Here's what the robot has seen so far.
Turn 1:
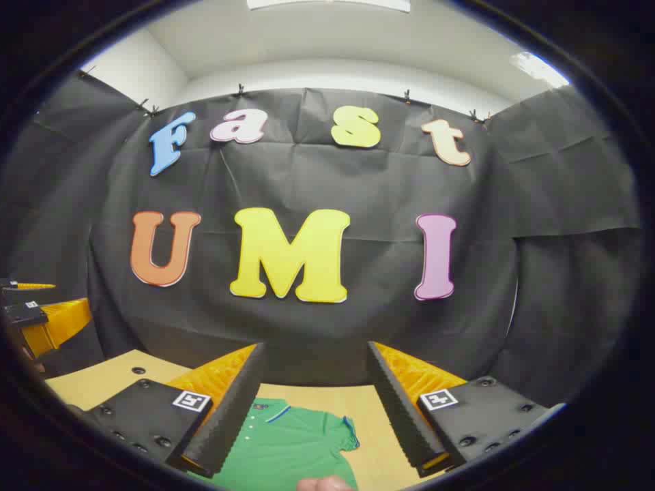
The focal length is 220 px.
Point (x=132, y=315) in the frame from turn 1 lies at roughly five hundred seventeen millimetres from the camera.
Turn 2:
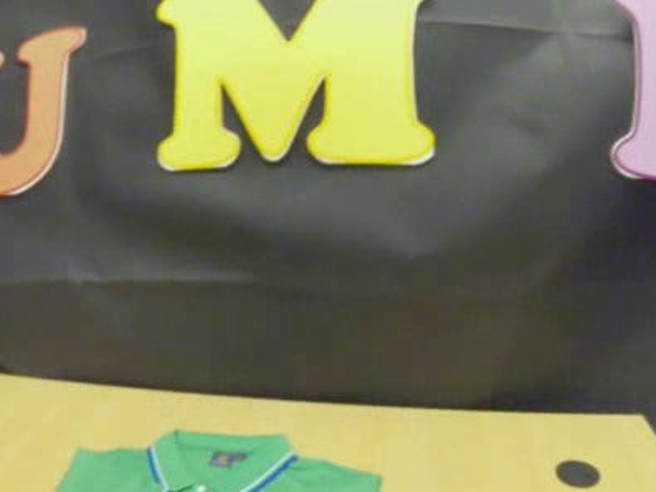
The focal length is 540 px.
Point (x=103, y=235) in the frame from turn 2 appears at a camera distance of seven hundred three millimetres.
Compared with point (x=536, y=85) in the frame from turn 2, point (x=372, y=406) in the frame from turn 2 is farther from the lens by one hundred eleven millimetres.
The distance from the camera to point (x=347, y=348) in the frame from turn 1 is five hundred ninety-five millimetres.
